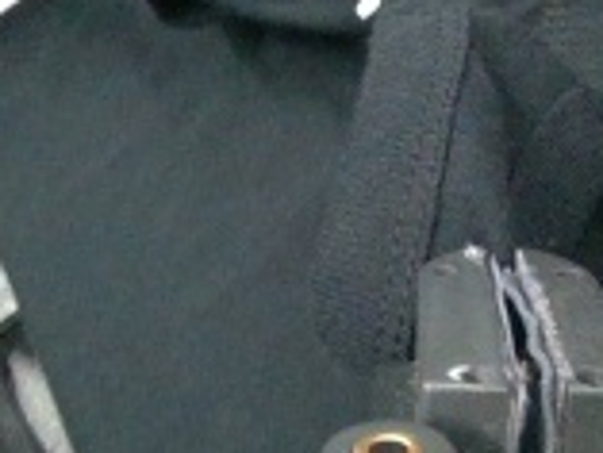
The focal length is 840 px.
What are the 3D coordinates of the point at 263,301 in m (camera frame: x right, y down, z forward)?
(-0.009, 0.019, 0.212)

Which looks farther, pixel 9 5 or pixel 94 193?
pixel 9 5

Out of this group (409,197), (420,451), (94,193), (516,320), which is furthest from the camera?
(94,193)

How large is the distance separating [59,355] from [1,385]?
161 mm

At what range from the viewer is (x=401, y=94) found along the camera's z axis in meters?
0.141

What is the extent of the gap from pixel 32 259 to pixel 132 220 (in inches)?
1.39

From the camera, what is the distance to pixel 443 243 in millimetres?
121

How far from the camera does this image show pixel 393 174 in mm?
130

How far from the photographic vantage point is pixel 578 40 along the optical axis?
0.158 metres

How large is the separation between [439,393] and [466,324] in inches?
0.51

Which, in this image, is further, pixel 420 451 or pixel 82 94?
pixel 82 94

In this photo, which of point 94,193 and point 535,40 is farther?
point 94,193

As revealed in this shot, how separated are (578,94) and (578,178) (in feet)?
0.054

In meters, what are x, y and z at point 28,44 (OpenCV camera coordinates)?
(-0.098, -0.066, 0.323)

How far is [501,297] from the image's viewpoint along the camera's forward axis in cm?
9.2

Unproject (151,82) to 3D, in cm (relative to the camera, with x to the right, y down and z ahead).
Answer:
(-4.7, -4.6, 27.8)

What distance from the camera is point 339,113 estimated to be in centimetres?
23.0

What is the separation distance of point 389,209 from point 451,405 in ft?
0.180

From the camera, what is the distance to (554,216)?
162 millimetres

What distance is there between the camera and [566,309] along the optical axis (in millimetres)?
87

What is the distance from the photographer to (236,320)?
0.698ft

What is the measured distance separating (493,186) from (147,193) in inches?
5.57

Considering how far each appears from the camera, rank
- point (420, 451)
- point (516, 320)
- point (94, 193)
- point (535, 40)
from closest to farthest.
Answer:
1. point (420, 451)
2. point (516, 320)
3. point (535, 40)
4. point (94, 193)
